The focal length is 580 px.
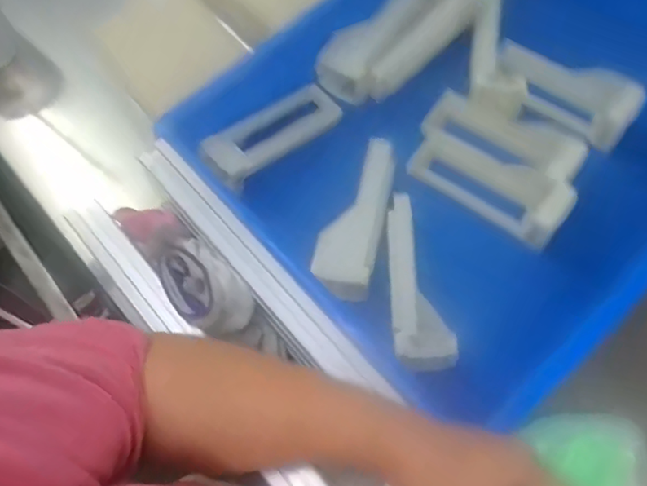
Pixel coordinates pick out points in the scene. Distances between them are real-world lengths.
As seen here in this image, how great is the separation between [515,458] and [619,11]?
0.596 meters

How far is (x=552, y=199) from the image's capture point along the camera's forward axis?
21.48 inches

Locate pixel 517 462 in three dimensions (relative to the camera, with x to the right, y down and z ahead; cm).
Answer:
(10.4, 11.7, 31.0)

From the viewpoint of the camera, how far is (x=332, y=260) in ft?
1.726

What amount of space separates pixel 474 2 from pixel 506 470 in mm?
513

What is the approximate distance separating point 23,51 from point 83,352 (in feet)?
2.011

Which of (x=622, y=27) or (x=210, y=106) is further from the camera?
(x=622, y=27)

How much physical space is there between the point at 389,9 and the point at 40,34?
1.564 ft

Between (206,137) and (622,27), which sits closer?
(206,137)

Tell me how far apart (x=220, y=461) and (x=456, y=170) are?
0.387 metres

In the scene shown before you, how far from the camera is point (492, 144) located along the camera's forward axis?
0.612 meters

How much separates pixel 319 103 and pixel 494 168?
7.80 inches

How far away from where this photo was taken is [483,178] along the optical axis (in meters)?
0.605

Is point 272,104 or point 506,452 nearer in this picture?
point 506,452

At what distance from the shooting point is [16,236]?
2.778 ft

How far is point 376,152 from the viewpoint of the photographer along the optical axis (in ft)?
1.870

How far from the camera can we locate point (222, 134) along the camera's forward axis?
57.0cm

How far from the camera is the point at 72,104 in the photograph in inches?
31.14

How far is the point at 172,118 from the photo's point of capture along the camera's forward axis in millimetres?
529

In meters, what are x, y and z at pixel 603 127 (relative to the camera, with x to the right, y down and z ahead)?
(0.289, -0.119, 0.599)

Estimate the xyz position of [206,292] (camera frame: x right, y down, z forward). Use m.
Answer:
(-0.088, 0.037, 0.438)

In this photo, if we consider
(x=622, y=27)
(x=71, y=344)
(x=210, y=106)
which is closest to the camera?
(x=71, y=344)

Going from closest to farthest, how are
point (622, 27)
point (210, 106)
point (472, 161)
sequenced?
point (210, 106), point (472, 161), point (622, 27)
